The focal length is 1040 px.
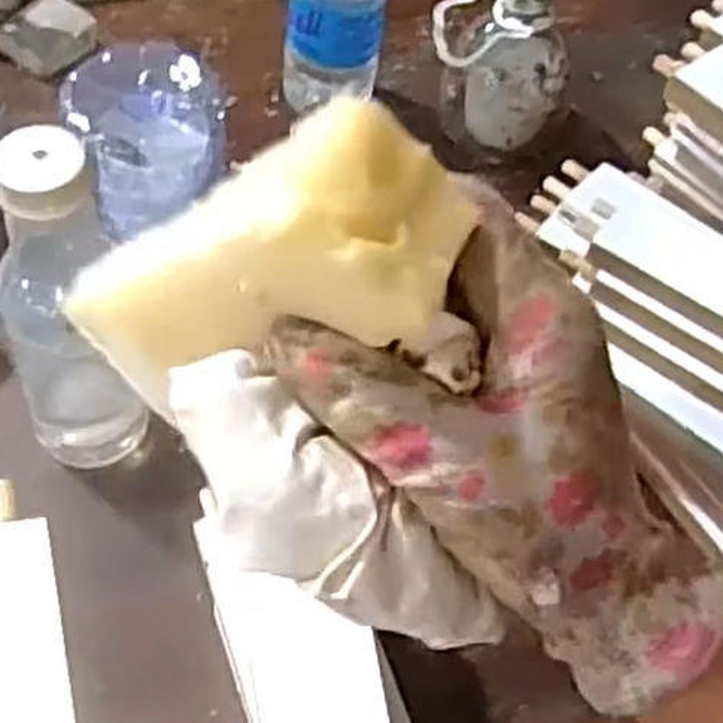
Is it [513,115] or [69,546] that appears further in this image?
[513,115]

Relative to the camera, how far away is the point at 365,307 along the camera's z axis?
239 mm

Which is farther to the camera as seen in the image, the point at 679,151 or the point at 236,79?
the point at 236,79

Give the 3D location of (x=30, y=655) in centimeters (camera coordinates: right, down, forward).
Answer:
(-9.3, 8.3, 29.0)

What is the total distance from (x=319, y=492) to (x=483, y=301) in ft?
0.21

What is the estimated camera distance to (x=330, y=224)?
0.23 metres

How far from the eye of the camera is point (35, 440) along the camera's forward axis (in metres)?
0.58

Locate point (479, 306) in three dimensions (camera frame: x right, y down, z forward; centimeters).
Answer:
(3.0, -1.4, 26.6)

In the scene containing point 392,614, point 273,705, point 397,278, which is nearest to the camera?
point 397,278

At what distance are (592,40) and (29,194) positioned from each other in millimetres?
572

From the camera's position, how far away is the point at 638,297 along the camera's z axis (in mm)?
558

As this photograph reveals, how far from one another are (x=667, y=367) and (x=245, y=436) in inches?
13.82

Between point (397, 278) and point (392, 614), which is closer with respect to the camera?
point (397, 278)

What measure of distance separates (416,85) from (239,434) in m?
0.56

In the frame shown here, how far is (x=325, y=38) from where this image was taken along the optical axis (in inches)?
27.67

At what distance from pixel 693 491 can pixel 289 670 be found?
26.8 centimetres

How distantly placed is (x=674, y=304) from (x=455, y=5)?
0.29 metres

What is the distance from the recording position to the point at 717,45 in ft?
1.84

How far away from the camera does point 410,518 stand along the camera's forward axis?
0.873 ft

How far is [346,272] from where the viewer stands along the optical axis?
234 millimetres

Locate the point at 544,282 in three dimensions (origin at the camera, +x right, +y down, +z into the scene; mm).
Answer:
(46, -20, 264)

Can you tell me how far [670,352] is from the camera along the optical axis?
55.9 cm

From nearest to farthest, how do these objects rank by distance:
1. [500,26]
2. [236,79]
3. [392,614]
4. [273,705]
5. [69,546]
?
[392,614], [273,705], [69,546], [500,26], [236,79]
